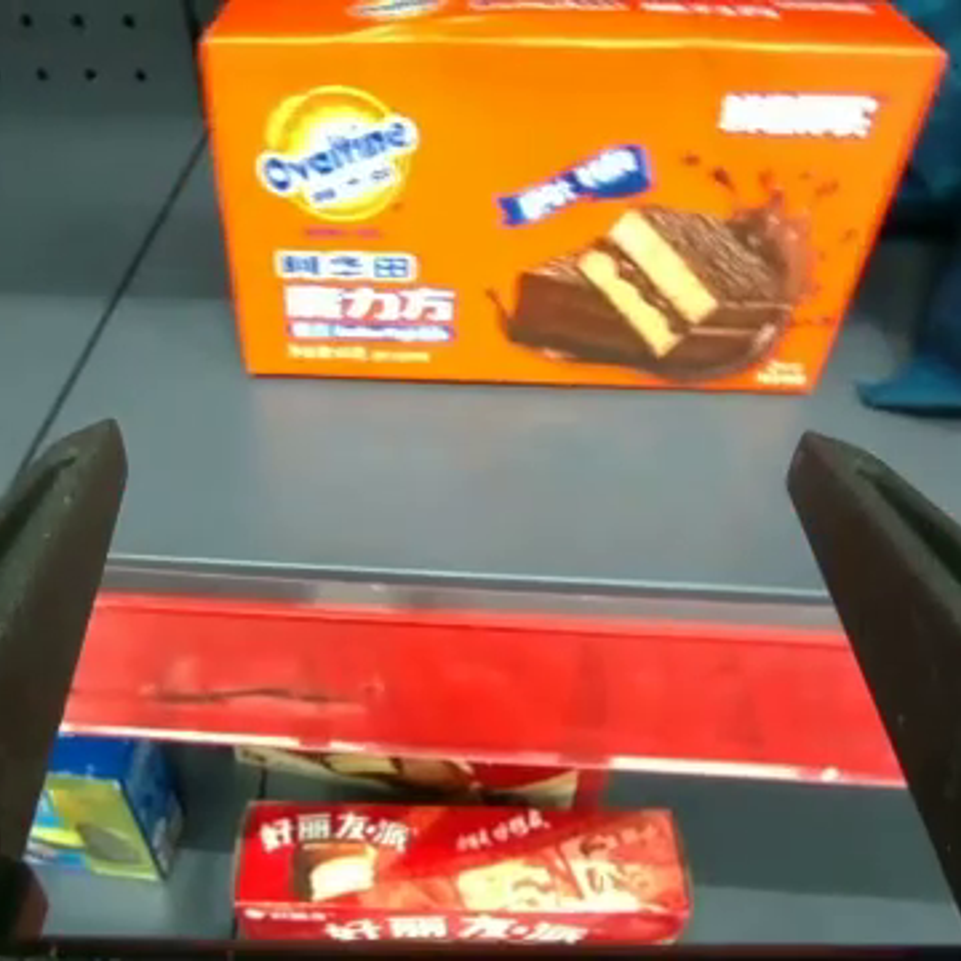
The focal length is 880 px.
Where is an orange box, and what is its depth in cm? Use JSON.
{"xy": [567, 185], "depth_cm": 23.2}
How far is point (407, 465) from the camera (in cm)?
25.2
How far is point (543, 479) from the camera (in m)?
0.246
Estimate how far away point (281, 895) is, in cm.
47.7
